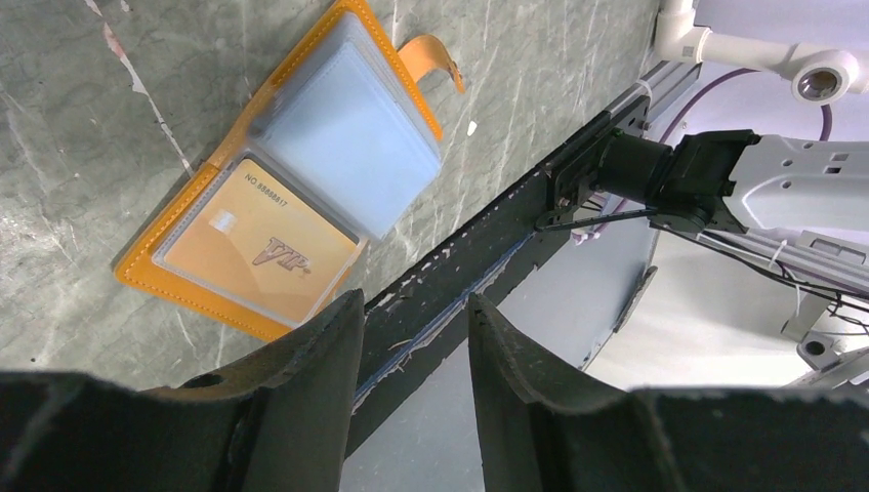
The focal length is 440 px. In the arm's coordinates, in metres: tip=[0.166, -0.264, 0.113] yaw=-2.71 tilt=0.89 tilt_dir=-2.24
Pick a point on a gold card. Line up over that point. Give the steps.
Gold card: pixel (257, 248)
Spot straight below the gripper: (272, 218)
Gap right in the picture: about -0.009 m
Gap up in the picture: about -0.014 m
Picture right, in the arm's axes = (cos(yaw), sin(yaw)) = (cos(-2.71), sin(-2.71)) = (-0.908, -0.418)
Picture up, in the arm's axes = (-sin(yaw), cos(yaw)) = (0.418, -0.908)
Move = gap right * picture right + gap up * picture up = -0.009 * (-0.908, -0.418) + (-0.014) * (0.418, -0.908) = (0.002, 0.016) m
New position = tip + move = (0.166, -0.264) + (0.002, 0.016) = (0.168, -0.248) m
Distance to move = sqrt(0.002^2 + 0.016^2) = 0.016 m
Already lined up (within 0.02 m)? 0.016 < 0.02, so yes
